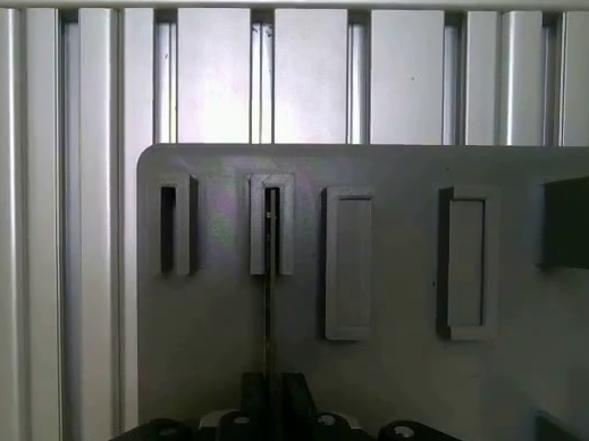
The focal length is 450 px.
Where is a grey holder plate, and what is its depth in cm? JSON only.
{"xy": [413, 290], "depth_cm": 17.6}
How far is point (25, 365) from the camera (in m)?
0.186
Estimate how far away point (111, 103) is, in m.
0.183
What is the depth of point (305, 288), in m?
0.177
